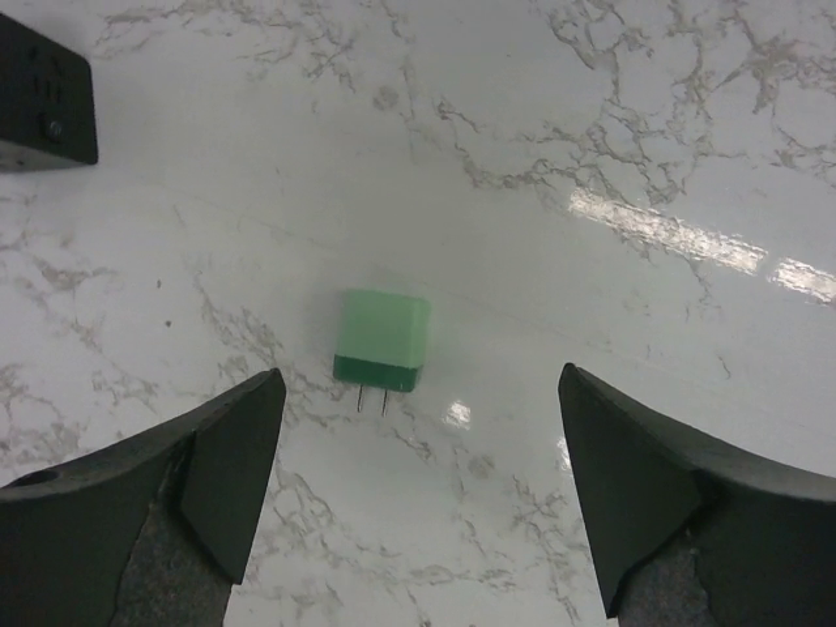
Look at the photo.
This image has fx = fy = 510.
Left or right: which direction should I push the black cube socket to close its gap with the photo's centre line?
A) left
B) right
B) right
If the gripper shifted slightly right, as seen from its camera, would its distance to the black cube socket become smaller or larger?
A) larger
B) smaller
A) larger
